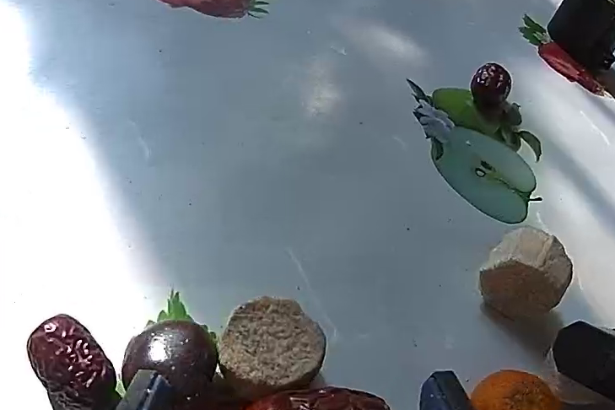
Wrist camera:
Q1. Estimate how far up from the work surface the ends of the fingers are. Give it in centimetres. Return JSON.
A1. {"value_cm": 1.8}

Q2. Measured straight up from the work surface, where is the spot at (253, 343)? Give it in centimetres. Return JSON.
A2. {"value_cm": 2.0}

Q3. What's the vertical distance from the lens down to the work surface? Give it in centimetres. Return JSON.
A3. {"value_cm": 14.2}

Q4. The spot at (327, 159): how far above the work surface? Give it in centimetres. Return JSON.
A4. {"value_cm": 0.0}

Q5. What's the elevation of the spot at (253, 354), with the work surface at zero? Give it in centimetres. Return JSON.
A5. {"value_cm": 1.9}

